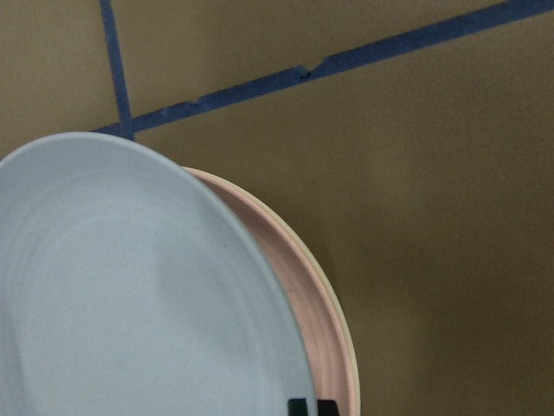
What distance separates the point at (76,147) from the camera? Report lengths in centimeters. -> 17.5 centimeters
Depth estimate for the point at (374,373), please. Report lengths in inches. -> 8.3 inches
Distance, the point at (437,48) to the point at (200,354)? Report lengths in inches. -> 7.2 inches
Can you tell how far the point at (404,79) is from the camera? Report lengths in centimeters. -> 20.0 centimeters
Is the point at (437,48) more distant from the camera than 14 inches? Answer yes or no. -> No
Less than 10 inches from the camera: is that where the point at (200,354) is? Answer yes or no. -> Yes
